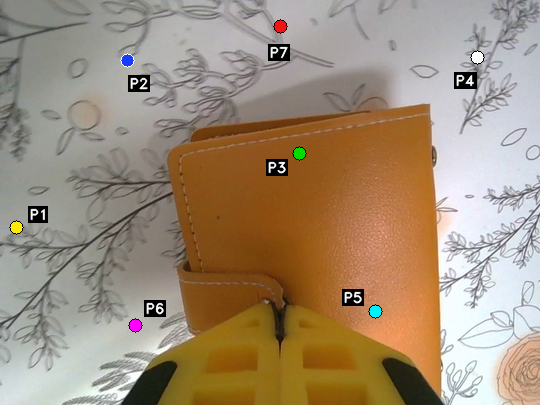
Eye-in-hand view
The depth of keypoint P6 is 115 millimetres.
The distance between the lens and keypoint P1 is 104 millimetres.
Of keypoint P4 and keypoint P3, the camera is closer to keypoint P3.
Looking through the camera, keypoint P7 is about 105 millimetres away.
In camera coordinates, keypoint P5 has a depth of 101 millimetres.
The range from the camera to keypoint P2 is 100 millimetres.
